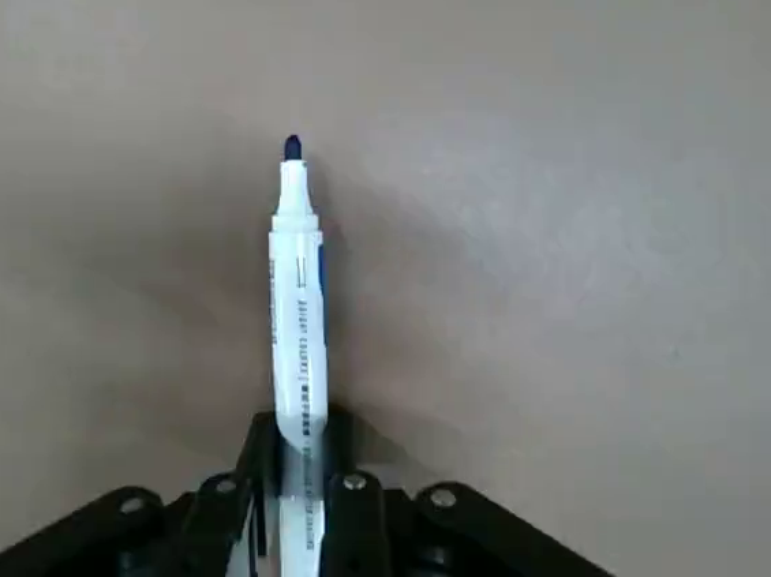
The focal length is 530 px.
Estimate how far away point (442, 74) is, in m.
0.146
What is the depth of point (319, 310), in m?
0.135
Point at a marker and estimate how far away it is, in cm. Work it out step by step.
Position in the image: (296, 292)
Edge pixels: (271, 356), (326, 355)
Size in the image = sqrt((326 - 271)^2 + (356 - 355)^2) = 55 px
Physical size: about 1.4 cm
Distance = focal length * physical size / size in the image = 530 * 1.4 / 55 = 13.5 cm
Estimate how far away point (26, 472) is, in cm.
16.2
